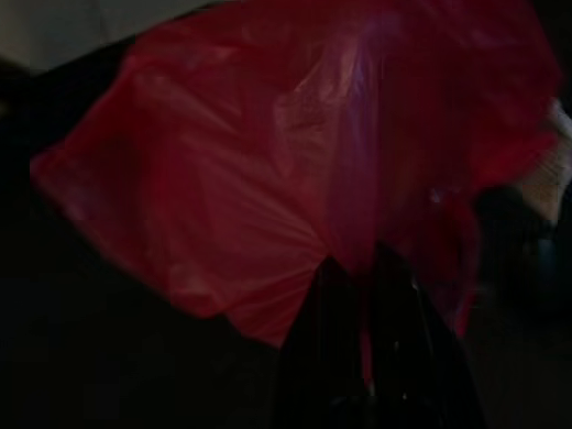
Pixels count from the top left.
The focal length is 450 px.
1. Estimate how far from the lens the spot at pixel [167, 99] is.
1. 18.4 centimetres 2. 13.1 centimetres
2. 13.1 centimetres
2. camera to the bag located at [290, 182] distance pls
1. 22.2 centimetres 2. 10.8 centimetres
2. 10.8 centimetres
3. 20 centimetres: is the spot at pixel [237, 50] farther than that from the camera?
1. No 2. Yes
1. No
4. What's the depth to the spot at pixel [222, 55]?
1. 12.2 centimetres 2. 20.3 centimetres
1. 12.2 centimetres
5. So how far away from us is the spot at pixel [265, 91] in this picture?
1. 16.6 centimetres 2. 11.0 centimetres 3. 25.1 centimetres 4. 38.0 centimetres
2. 11.0 centimetres
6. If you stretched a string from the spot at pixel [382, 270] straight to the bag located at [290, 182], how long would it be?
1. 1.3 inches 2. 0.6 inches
1. 1.3 inches
